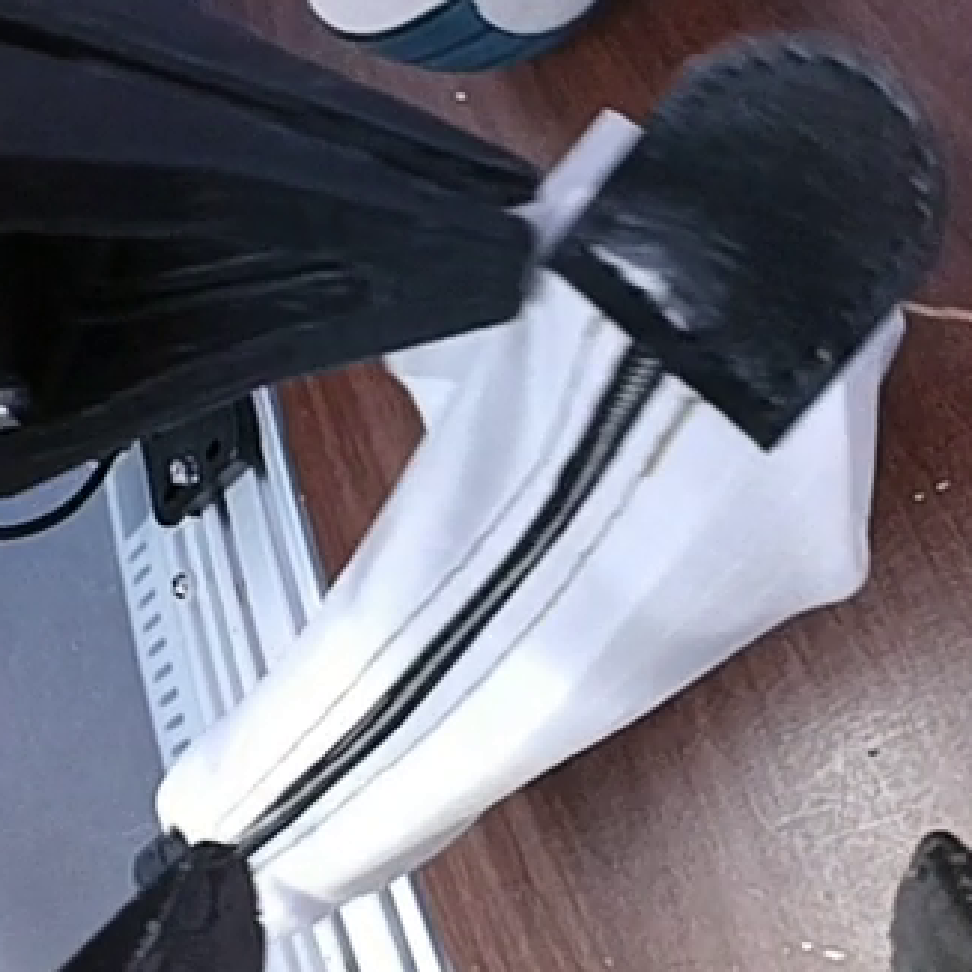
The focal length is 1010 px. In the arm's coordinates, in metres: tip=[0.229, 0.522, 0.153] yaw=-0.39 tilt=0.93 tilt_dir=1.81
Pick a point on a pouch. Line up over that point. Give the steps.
Pouch: at (570, 603)
Where the gripper would land: (961, 750)
Error right in the picture ≈ -0.009 m
Error up in the picture ≈ 0.031 m
Picture right, in the arm's axes = (cos(yaw), sin(yaw)) = (cos(-0.39), sin(-0.39)) = (0.925, -0.380)
Picture up, in the arm's axes = (-sin(yaw), cos(yaw)) = (0.380, 0.925)
Move = error right × picture right + error up × picture up = -0.009 × (0.925, -0.380) + 0.031 × (0.380, 0.925) = (0.003, 0.032) m
Target = tip + move = (0.229, 0.522) + (0.003, 0.032) = (0.232, 0.554) m
Length of the move = √(0.003² + 0.032²) = 0.032 m
Lined up to begin with (within 0.02 m)? 0.032 ≥ 0.02, so no
